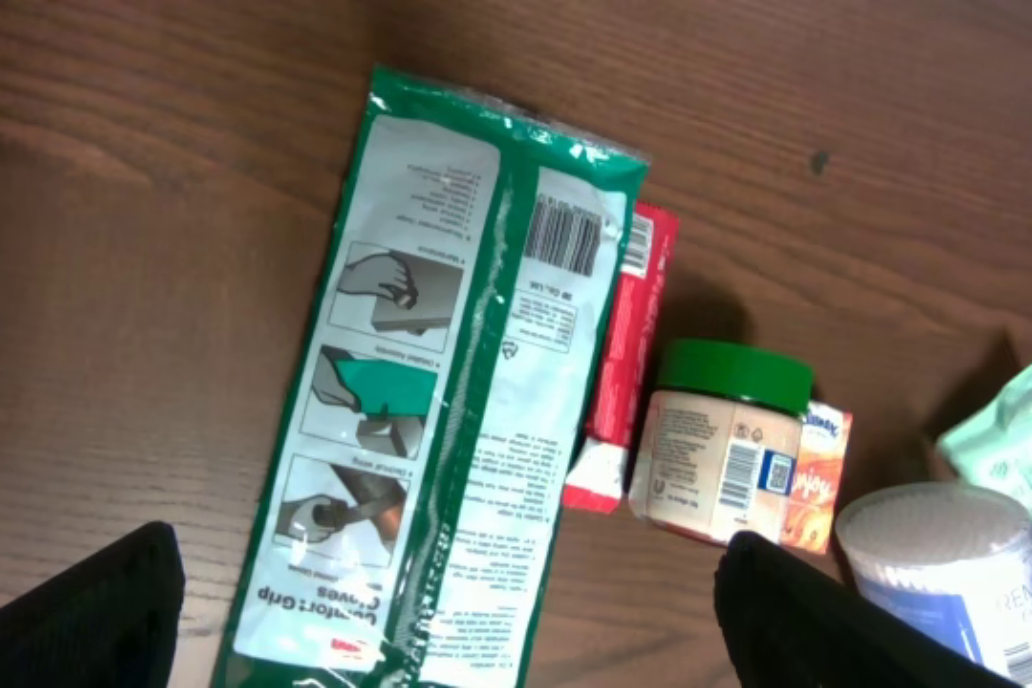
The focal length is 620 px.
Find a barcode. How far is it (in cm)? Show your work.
Position in the image: (564, 228)
Edges: (555, 264), (574, 207)
Apparent size = √((574 - 555)² + (264 - 207)²) = 60 px
Actual size ≈ 2.8 cm
Depth = focal length × actual size / apparent size = 620 × 2.8 / 60 = 28.9 cm
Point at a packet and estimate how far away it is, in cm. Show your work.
Position in the image: (400, 555)
Edges: (296, 376), (570, 448)
Apparent size = √((570 - 296)² + (448 - 376)²) = 283 px
Actual size ≈ 12.9 cm
Depth = focal length × actual size / apparent size = 620 × 12.9 / 283 = 28.3 cm
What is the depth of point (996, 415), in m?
0.35
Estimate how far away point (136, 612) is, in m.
0.08
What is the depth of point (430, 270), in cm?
27.3
